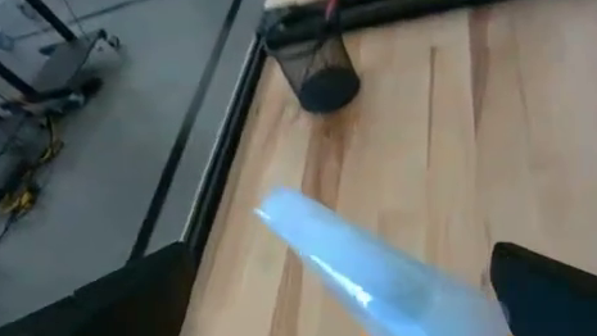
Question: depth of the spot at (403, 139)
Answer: Approx. 1.5 ft

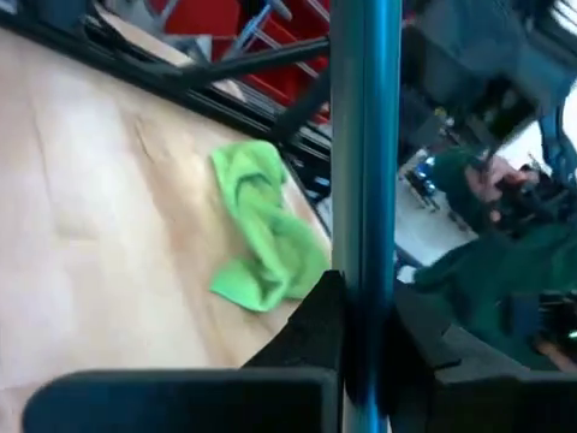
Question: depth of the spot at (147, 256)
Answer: Approx. 1.1 ft

